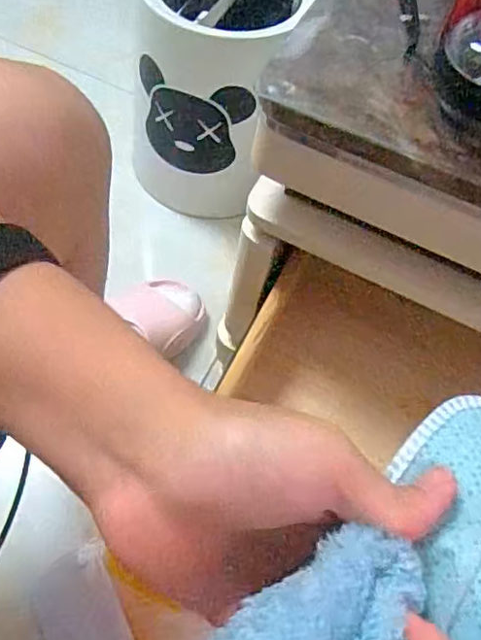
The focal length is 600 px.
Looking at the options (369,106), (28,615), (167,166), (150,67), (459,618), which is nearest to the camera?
(459,618)

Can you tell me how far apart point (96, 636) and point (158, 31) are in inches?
24.56

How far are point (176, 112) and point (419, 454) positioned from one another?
1.948ft

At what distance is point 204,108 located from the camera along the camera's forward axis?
0.700 meters

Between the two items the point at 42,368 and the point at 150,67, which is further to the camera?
the point at 150,67

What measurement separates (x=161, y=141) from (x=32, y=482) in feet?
1.439

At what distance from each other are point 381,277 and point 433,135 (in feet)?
0.461

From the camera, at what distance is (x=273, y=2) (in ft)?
2.426

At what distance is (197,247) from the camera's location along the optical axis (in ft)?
2.953

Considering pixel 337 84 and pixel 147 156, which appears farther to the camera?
pixel 147 156

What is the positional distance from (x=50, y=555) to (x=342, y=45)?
20.59 inches

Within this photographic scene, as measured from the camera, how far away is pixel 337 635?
18.1cm

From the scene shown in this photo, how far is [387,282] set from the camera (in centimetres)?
47.7

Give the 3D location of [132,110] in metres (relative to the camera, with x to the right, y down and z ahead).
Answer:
(-0.143, -0.279, 0.759)

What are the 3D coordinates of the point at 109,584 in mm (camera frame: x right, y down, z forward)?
(-126, 244, 612)

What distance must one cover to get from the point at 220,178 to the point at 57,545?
468 millimetres

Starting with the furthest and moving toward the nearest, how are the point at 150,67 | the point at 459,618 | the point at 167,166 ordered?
the point at 167,166 → the point at 150,67 → the point at 459,618

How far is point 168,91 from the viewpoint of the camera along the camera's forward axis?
2.301 ft

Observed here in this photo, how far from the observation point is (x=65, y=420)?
21.2 cm

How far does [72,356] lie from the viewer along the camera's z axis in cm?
21.1

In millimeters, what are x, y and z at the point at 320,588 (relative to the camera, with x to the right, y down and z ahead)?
(22, 74, 186)

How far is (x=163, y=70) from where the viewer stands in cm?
68.3

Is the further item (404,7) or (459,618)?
(404,7)
